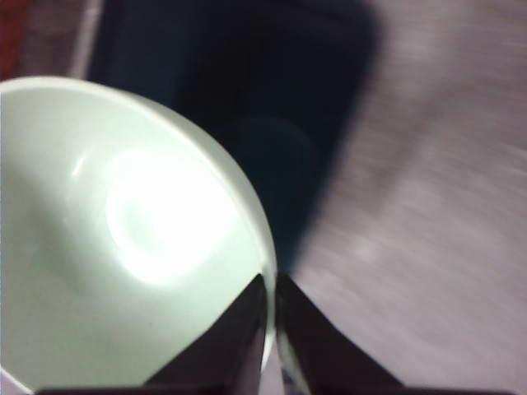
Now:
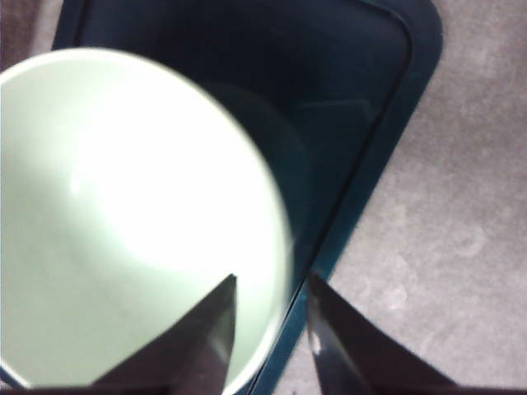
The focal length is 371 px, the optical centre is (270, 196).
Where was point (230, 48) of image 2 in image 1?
[238, 51]
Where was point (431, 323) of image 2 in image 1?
[404, 275]
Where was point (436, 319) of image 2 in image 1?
[409, 271]
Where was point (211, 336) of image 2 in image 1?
on the gripper
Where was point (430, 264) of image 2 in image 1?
[402, 224]
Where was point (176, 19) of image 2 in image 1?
[197, 30]
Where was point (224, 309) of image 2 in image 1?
on the gripper
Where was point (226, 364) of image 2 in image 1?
on the gripper
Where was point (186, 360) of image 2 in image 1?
on the gripper
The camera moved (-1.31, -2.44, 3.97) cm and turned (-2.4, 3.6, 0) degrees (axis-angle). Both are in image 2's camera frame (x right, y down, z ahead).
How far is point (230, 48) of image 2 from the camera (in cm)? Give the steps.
Match in image 1: (238, 51)
Lens distortion: small
With the camera's turn undone = (238, 51) rotated by (2.4, -3.6, 0) degrees = (214, 32)
Shift in x = 214 − 230 = -16 px
Pixels from centre = 214 − 270 = -56 px
Depth = (focal length × move right − pixels from centre × move ahead) ÷ shift = (371 × (-1.31) − (-56) × 3.97) ÷ (-16) = (-486.01 − (-222.32)) ÷ (-16) = -263.69 ÷ (-16) = 16.5 cm
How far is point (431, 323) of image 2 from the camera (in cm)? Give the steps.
Match in image 1: (404, 275)
Lens distortion: small
With the camera's turn undone = (404, 275) rotated by (2.4, -3.6, 0) degrees = (377, 257)
Shift in y = 257 − 323 = -66 px
Pixels from centre = 257 − 196 = 61 px
Depth = (focal length × move down − pixels from centre × move ahead) ÷ shift = (371 × (-2.44) − 61 × 3.97) ÷ (-66) = (-905.24 − 242.17) ÷ (-66) = -1147.41 ÷ (-66) = 17.4 cm
